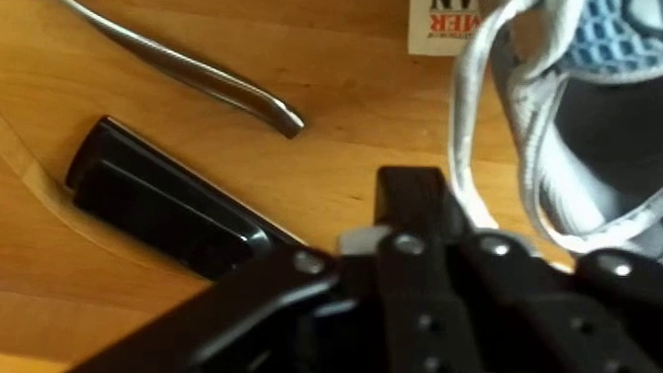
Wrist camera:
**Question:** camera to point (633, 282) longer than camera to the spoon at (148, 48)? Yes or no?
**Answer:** no

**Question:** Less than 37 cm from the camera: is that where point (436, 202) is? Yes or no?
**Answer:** yes

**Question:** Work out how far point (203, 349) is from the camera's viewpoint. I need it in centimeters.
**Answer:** From the viewpoint of this photo, point (203, 349) is 9.8 cm away.

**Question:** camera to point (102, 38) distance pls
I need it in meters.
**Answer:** The camera sees point (102, 38) at a depth of 0.339 m.

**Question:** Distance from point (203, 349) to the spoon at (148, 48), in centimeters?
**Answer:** As the crow flies, the spoon at (148, 48) to point (203, 349) is 26.0 cm.

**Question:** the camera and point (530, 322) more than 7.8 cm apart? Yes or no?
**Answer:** yes

